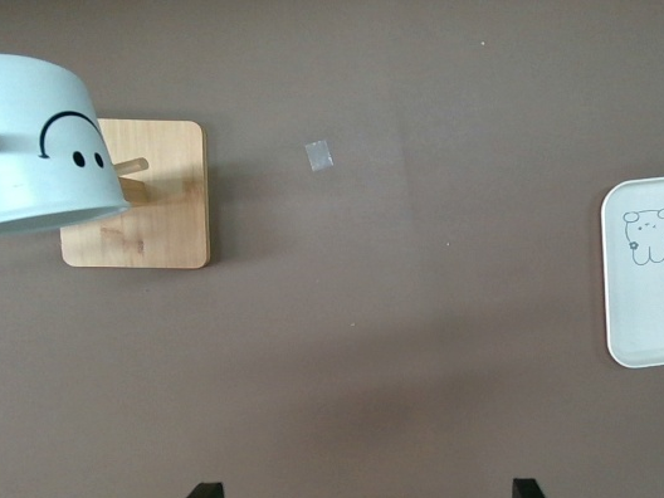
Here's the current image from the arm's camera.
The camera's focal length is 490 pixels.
Question: Is the cup located at [40, 146] higher or lower than the gripper's aim point in the wrist camera, and by what distance?
Answer: up 143 millimetres

Question: How far must you still advance to be level with the cup located at [40, 146]?
Answer: 120 millimetres

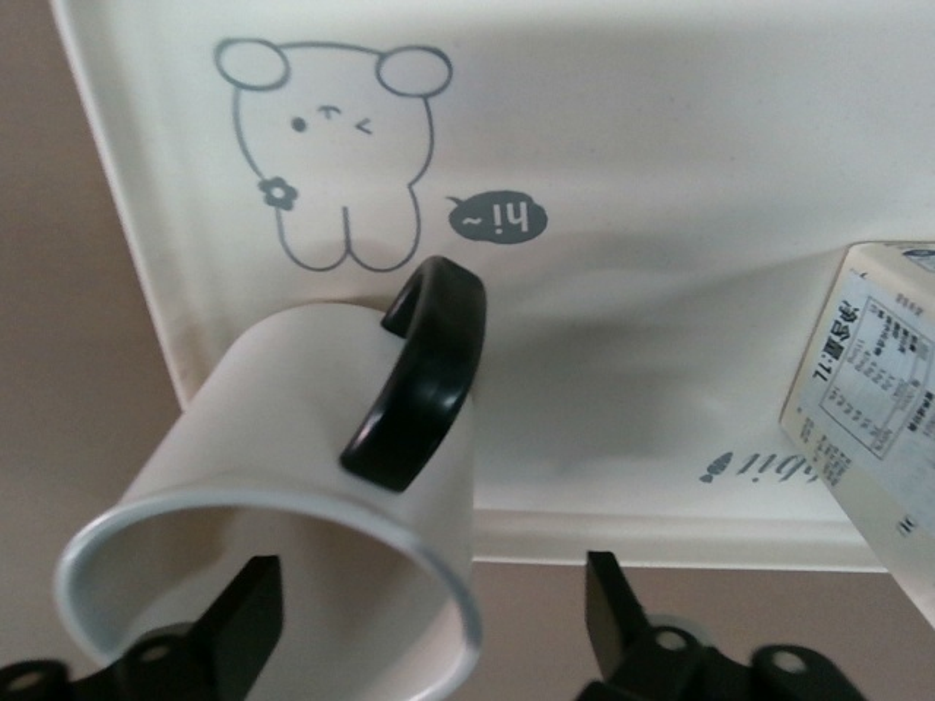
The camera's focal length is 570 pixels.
Question: Is the tray located at [701, 175] higher or lower than the gripper's aim point in the wrist camera, and by what distance?
Answer: up 113 millimetres

